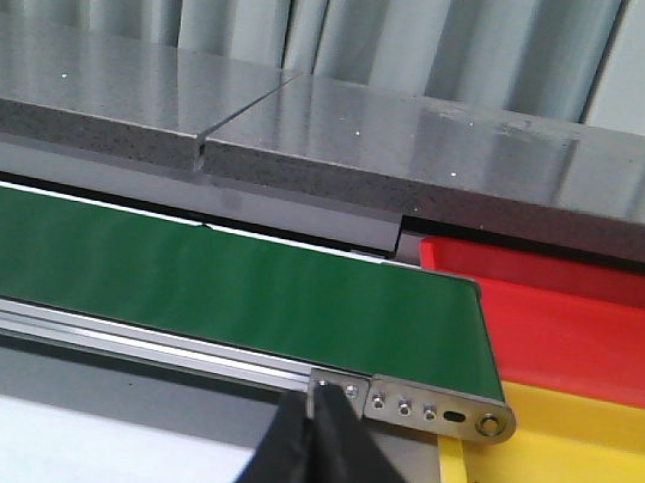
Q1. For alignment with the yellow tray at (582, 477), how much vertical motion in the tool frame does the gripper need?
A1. down: 18.2cm

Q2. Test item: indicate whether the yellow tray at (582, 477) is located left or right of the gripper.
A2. right

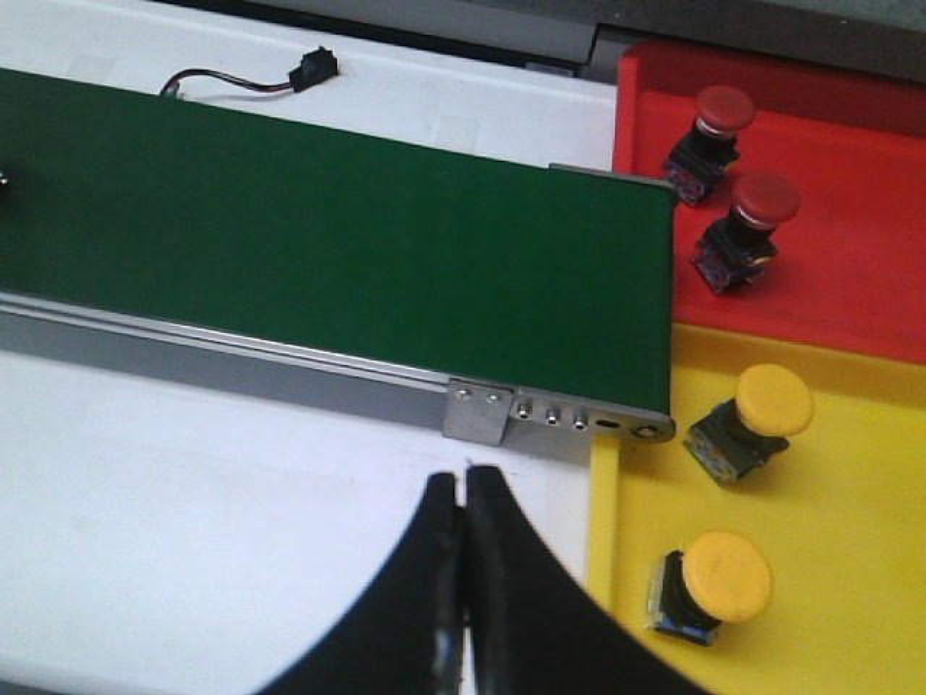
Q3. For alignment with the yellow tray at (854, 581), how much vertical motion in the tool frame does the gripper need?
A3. down: 18.6cm

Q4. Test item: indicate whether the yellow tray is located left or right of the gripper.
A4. right

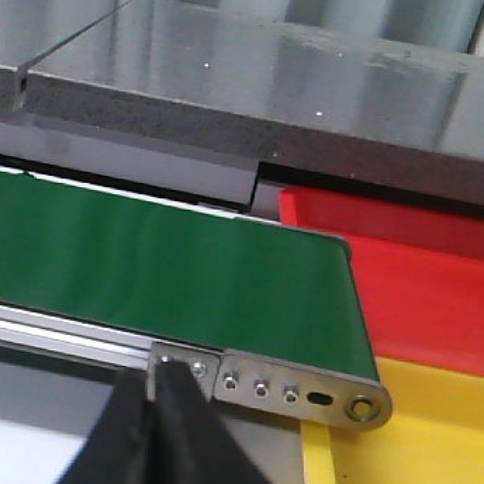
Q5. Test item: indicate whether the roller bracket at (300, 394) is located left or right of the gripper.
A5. right

